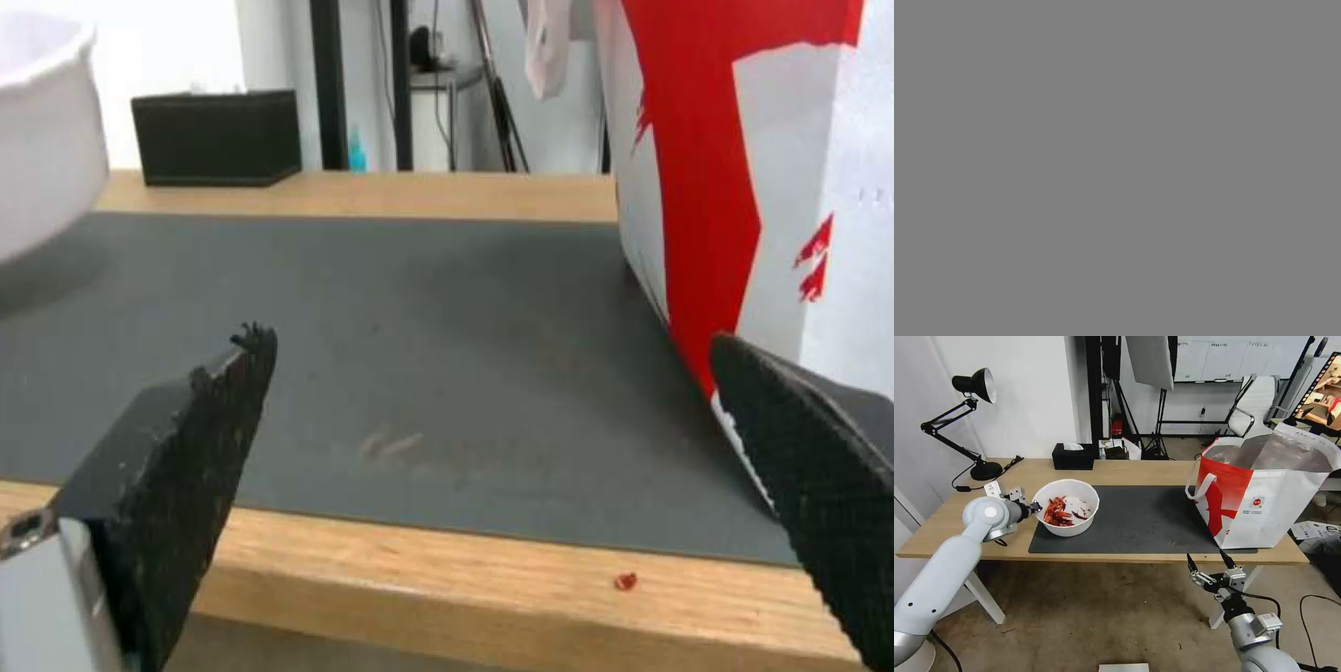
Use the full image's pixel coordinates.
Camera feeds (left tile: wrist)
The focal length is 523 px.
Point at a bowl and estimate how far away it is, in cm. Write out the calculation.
Location: (12, 141)
Opposite edges: (23, 6), (23, 251)
Apparent size = 251 − 6 = 245 px
True size ≈ 18.1 cm
Distance = focal length × true size ÷ apparent size = 523 × 18.1 ÷ 245 = 38.6 cm
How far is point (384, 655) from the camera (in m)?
0.216
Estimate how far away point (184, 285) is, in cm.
44.0
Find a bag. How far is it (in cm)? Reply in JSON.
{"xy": [795, 153], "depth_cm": 18.7}
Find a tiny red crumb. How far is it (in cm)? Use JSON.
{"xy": [627, 582], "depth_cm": 20.4}
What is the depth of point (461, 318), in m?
0.375
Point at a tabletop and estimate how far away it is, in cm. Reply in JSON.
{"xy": [451, 570], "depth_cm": 20.8}
